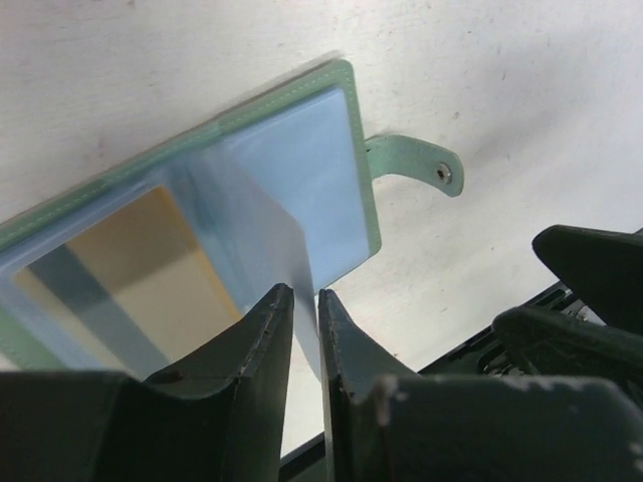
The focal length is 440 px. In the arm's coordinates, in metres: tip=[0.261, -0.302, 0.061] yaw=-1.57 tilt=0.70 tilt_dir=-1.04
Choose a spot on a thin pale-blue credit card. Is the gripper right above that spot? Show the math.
Thin pale-blue credit card: pixel (277, 226)
Spot straight below the gripper: (280, 273)
Offset right in the picture ≈ 0.001 m
Offset up in the picture ≈ 0.019 m
Picture right, in the arm's axes = (cos(yaw), sin(yaw)) = (cos(-1.57), sin(-1.57)) = (0.001, -1.000)
Picture up, in the arm's axes = (-sin(yaw), cos(yaw)) = (1.000, 0.001)
Move = offset right × picture right + offset up × picture up = 0.001 × (0.001, -1.000) + 0.019 × (1.000, 0.001) = (0.019, -0.001) m
Target = tip + move = (0.261, -0.302) + (0.019, -0.001) = (0.280, -0.303) m
Distance to move = √(0.019² + (-0.001)²) = 0.019 m
Lined up (within 0.02 m)? 0.019 < 0.02, so yes
